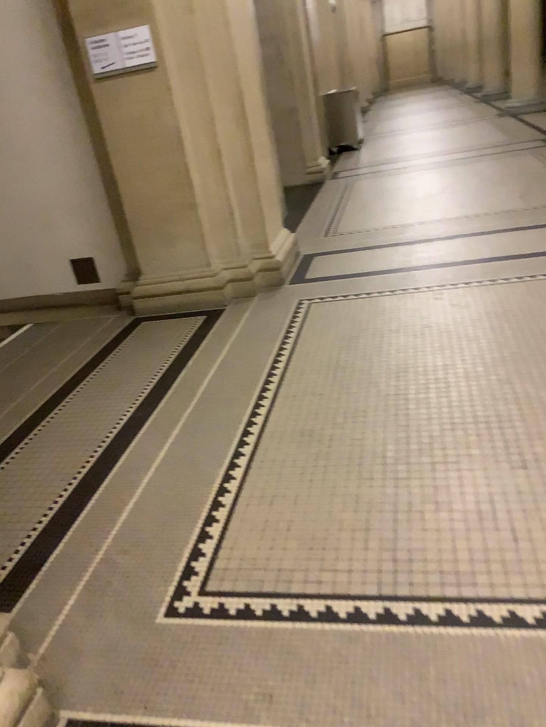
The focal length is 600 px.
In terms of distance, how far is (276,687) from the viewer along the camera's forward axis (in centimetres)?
151

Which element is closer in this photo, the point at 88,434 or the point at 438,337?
the point at 88,434

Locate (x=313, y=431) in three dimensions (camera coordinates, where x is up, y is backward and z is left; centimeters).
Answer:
(-32, -256, -18)

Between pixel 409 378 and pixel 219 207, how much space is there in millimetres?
2130

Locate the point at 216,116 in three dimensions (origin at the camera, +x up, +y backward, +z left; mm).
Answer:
(1617, -4062, 375)

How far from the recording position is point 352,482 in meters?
2.20

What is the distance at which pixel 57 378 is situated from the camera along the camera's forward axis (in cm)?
363

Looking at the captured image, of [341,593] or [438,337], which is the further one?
[438,337]

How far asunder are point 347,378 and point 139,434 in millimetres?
1030

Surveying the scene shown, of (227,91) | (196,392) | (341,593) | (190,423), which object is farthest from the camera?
(227,91)

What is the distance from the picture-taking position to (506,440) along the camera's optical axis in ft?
7.43

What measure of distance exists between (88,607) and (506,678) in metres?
1.20

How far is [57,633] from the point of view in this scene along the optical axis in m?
1.79

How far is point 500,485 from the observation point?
2.04m

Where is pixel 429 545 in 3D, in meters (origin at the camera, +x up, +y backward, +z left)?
(-0.59, -1.86, -0.49)

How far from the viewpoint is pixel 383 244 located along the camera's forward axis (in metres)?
4.89

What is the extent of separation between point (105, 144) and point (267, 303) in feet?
5.13

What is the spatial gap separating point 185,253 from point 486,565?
315 centimetres

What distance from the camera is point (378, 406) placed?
2660 mm

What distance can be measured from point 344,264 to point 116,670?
3.51 metres

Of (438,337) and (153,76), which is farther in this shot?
(153,76)

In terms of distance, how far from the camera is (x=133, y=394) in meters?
3.20

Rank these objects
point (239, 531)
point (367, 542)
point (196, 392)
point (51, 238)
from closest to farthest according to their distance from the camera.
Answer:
point (367, 542)
point (239, 531)
point (196, 392)
point (51, 238)
